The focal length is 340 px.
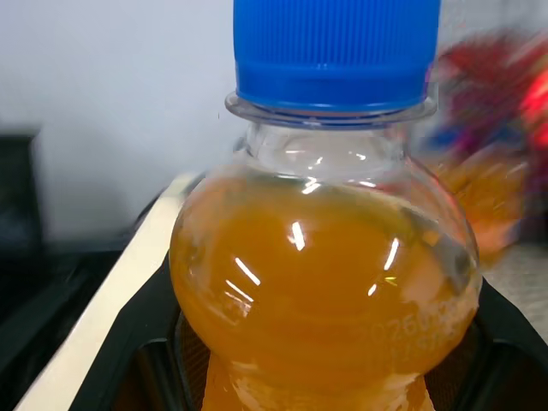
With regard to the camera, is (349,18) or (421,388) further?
(421,388)

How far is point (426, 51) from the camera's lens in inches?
2.23

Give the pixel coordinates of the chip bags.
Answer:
(497, 129)

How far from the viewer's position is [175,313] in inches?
2.49

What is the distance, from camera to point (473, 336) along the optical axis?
6.3 centimetres

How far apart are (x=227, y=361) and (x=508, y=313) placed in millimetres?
56

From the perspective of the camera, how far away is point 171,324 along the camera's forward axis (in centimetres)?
6.1

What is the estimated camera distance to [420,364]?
6.1cm

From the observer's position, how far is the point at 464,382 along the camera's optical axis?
65 mm

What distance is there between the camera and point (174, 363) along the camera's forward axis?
0.061 meters

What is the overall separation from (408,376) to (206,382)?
4.0 centimetres

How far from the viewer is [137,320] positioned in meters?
0.064

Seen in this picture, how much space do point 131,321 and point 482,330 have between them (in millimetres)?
66

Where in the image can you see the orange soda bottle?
(321, 283)

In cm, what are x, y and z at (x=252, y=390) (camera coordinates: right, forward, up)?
(-0.4, 6.8, -3.8)

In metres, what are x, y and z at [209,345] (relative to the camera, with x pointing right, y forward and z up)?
(-0.012, 0.062, -0.026)
